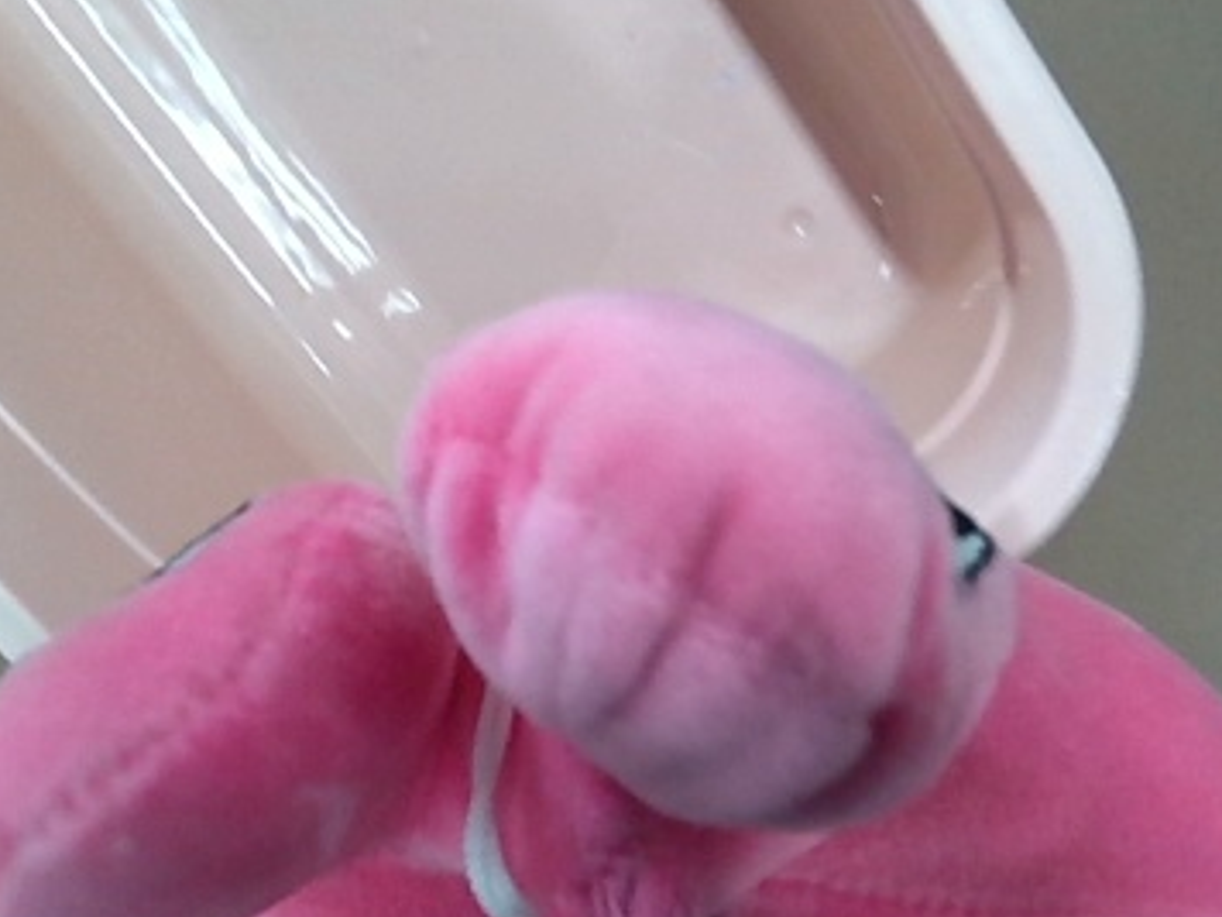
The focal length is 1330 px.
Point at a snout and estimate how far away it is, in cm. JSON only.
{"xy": [688, 551], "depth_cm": 11.9}
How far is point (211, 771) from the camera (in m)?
0.123
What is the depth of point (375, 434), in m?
0.403
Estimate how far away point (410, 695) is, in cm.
13.5
